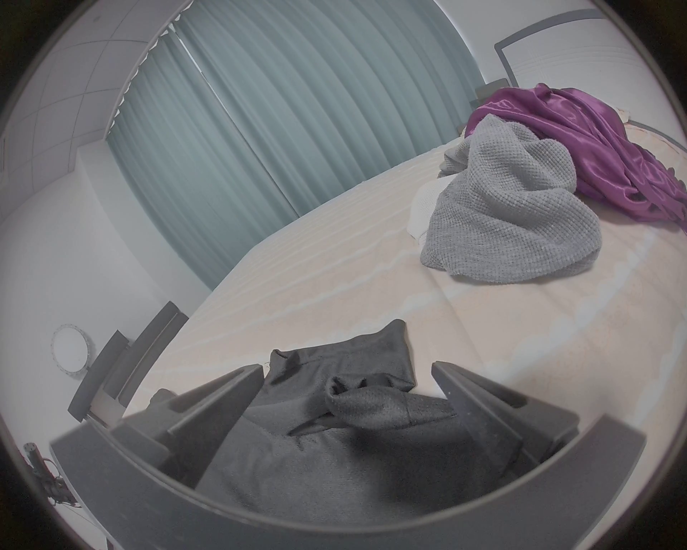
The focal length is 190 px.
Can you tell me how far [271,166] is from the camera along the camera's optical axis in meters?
1.21

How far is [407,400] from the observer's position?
0.273ft

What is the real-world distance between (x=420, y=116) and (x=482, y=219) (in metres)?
1.33

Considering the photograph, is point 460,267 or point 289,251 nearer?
point 460,267

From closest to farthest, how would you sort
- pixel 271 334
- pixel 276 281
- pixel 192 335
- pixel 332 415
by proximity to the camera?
1. pixel 332 415
2. pixel 271 334
3. pixel 276 281
4. pixel 192 335

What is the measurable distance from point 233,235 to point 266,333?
1702 millimetres

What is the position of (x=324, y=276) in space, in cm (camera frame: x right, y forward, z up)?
(-2.8, 28.4, -0.2)

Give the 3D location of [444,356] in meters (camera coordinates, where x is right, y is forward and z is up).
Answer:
(0.066, 0.106, -0.052)

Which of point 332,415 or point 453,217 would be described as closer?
point 332,415

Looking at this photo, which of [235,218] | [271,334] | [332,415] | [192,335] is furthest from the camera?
[235,218]

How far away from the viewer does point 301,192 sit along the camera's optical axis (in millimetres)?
1313

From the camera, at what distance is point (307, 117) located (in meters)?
0.99

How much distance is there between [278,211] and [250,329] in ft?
4.40

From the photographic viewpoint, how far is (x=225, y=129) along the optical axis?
103.0cm

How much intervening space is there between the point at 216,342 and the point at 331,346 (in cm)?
29.5

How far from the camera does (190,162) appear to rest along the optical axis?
3.864 feet

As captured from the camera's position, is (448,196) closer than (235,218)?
Yes

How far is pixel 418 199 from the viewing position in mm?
227

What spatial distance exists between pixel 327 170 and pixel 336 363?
1.34m

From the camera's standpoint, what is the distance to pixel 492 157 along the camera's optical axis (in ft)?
0.35

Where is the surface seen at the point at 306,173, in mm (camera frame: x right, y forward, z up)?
(-266, 1225, 737)

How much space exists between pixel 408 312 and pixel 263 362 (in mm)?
172

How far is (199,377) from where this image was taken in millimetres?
240
